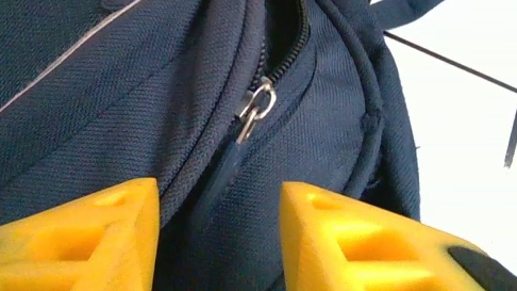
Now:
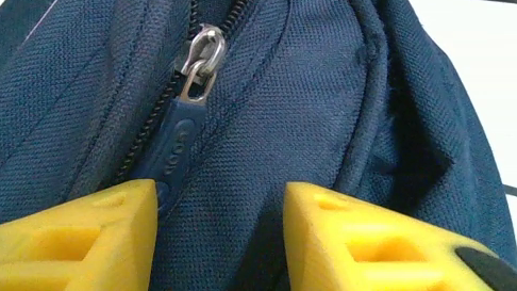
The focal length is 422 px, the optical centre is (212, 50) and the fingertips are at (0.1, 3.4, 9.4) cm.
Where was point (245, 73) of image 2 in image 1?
[272, 116]
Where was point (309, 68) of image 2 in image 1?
[321, 122]
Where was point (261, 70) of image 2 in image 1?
[285, 116]
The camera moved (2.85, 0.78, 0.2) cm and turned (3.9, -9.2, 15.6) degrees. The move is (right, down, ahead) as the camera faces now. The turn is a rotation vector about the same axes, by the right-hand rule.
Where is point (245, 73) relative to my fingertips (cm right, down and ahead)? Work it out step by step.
Match in image 1: (272, 116)
Lens distortion: small
Corrected for the turn = (272, 116) rotated by (-3.9, 9.2, -15.6) degrees = (364, 120)
Shift in x = 364 - 245 = 119 px
Pixels from centre = 364 - 212 = 152 px
Depth = (focal length × move right - pixels from centre × move ahead) / shift = (422 × 2.85 - 152 × 0.2) / 119 = (1202.7 - 30.4) / 119 = 1172.3 / 119 = 9.9 cm
Right of the camera = (x - centre x) × depth / focal length = (245 - 212) × 9.9 / 422 = 0.8 cm
Down from the camera = (y - centre y) × depth / focal length = (73 - 50) × 9.9 / 422 = 0.5 cm
From the fingertips = (right, down, depth) - fingertips = (0.8, 0.5, 9.9) - (0.1, 3.4, 9.4) = (0.7, -2.9, 0.5) cm
Is that point where the fingertips would close? no
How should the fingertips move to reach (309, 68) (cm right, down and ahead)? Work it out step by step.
Match in image 1: (321, 122)
Lens distortion: small
Corrected for the turn = (321, 122) rotated by (-3.9, 9.2, -15.6) degrees = (419, 113)
Shift in x = 419 - 309 = 110 px
Pixels from centre = 419 - 212 = 207 px
Depth = (focal length × move right - pixels from centre × move ahead) / shift = (422 × 2.85 - 207 × 0.2) / 110 = (1202.7 - 41.4) / 110 = 1161.3 / 110 = 10.6 cm
Right of the camera = (x - centre x) × depth / focal length = (309 - 212) × 10.6 / 422 = 2.4 cm
Down from the camera = (y - centre y) × depth / focal length = (68 - 50) × 10.6 / 422 = 0.5 cm
From the fingertips = (right, down, depth) - fingertips = (2.4, 0.5, 10.6) - (0.1, 3.4, 9.4) = (2.3, -2.9, 1.2) cm
Is that point where the fingertips would close? no
